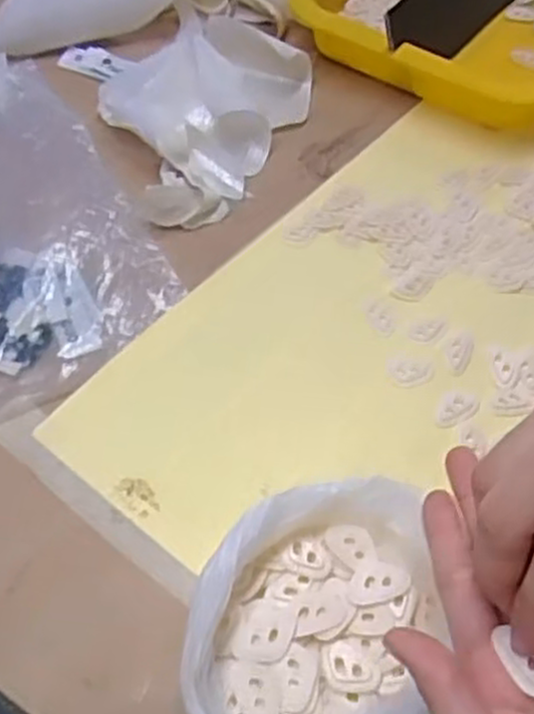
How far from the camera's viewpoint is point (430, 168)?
0.472 meters

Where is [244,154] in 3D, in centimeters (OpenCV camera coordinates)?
(-1.2, -12.2, 47.2)

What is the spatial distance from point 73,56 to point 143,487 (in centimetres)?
31.8

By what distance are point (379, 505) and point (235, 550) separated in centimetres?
6.3

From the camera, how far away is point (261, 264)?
433 mm

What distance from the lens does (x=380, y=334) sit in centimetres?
40.6

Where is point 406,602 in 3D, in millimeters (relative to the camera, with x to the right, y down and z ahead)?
(58, 100, 321)

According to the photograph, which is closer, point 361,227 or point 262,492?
point 262,492

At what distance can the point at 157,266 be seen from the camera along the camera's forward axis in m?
0.430

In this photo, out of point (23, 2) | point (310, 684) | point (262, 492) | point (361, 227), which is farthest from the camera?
point (23, 2)

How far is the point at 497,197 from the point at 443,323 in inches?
4.03

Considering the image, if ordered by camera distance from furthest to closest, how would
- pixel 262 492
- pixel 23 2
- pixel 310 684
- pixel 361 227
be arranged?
1. pixel 23 2
2. pixel 361 227
3. pixel 262 492
4. pixel 310 684

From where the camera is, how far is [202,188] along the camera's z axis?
454 mm

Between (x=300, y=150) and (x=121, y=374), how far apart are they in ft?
0.615

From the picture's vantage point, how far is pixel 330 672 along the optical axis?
1.021ft

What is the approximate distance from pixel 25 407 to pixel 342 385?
15.1 centimetres

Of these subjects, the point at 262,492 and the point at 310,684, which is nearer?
the point at 310,684

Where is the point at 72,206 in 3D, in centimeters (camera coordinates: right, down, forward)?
(-10.0, -7.9, 42.6)

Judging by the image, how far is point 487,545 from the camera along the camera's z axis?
0.806 feet

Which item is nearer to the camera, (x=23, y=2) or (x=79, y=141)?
(x=79, y=141)

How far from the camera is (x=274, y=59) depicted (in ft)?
1.646

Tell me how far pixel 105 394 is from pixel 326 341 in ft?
0.366

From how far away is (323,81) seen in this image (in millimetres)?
522
